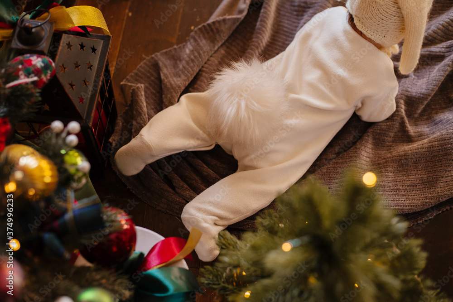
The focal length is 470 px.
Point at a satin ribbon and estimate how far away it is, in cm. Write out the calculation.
Position in the image: (170, 251)
Opposite edges: (139, 267), (201, 234)
Apparent size = √((201 − 139)² + (267 − 234)²) = 70 px
True size ≈ 10.7 cm
Depth = focal length × true size ÷ apparent size = 470 × 10.7 ÷ 70 = 71.8 cm
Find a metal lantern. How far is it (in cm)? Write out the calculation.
Position in the image: (80, 91)
Opposite edges: (74, 33), (93, 165)
Apparent size = √((93 − 74)² + (165 − 33)²) = 133 px
True size ≈ 24.2 cm
Depth = focal length × true size ÷ apparent size = 470 × 24.2 ÷ 133 = 85.5 cm
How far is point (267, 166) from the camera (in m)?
1.02
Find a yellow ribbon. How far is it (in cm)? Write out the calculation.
Position in the image: (185, 249)
Opposite edges: (150, 269), (201, 232)
Apparent size = √((201 − 150)² + (269 − 232)²) = 63 px
True size ≈ 9.3 cm
Depth = focal length × true size ÷ apparent size = 470 × 9.3 ÷ 63 = 69.4 cm
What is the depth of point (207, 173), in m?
1.11
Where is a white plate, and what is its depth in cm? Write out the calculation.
Position in the image: (140, 246)
Opposite edges: (77, 257), (183, 260)
Apparent size = √((183 − 77)² + (260 − 257)²) = 106 px
True size ≈ 18.2 cm
Depth = focal length × true size ÷ apparent size = 470 × 18.2 ÷ 106 = 80.7 cm
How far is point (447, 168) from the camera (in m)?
1.09
